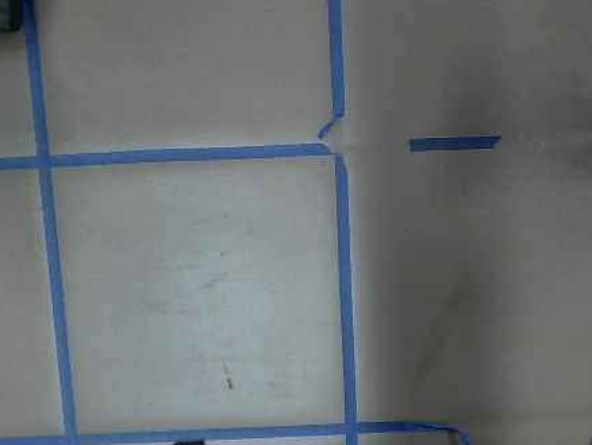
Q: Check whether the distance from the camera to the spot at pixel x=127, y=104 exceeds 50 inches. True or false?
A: False
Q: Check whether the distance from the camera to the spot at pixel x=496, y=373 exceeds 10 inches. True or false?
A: True
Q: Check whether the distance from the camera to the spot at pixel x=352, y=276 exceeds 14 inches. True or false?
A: True
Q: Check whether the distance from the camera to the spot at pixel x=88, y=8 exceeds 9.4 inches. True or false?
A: True
